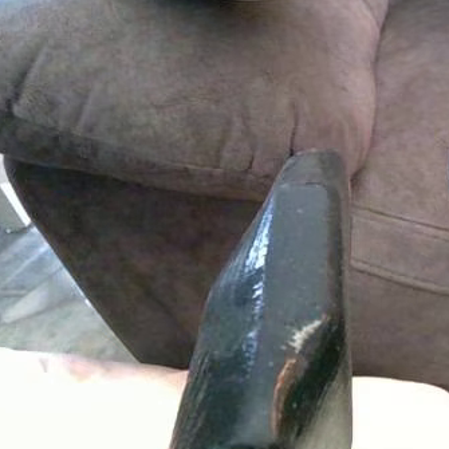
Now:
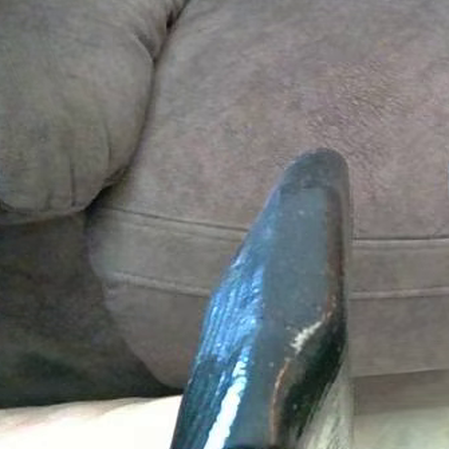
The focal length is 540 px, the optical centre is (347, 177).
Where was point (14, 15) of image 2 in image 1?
[309, 37]
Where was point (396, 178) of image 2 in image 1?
out of view
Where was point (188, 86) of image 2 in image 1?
[404, 108]
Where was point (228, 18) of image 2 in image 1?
[430, 54]
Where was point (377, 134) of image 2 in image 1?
out of view
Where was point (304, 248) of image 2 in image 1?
on the gripper
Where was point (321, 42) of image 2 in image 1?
out of view
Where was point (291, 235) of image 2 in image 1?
on the gripper
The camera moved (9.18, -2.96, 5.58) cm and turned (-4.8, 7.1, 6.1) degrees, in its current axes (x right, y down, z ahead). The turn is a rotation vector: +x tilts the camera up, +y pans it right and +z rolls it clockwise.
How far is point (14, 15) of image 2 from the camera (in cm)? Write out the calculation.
Same point in image 1: (309, 37)
Lens distortion: small
With the camera's turn undone = (309, 37) rotated by (4.8, -7.1, -6.1) degrees = (221, -7)
Parallax in x = 221 - 14 = 207 px
Pixels from centre = 221 - 347 = -126 px
Depth = (focal length * move right - pixels from centre * move ahead) / parallax = (540 * 9.18 - (-126) * 5.58) / 207 = (4957.2 - (-703.08)) / 207 = 5660.28 / 207 = 27.3 cm
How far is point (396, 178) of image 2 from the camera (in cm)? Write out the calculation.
Same point in image 1: out of view, so can't triangulate
Depth by eye ~ 32.1 cm
